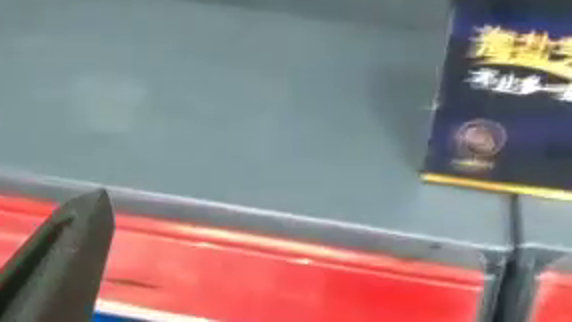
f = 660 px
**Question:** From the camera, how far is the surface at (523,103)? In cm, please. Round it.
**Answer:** 22 cm

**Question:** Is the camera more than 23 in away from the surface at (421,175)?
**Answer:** No

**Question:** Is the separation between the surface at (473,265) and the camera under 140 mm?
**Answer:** No

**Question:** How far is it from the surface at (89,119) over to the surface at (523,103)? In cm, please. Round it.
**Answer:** 17 cm

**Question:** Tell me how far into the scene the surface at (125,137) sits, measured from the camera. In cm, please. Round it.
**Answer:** 27 cm

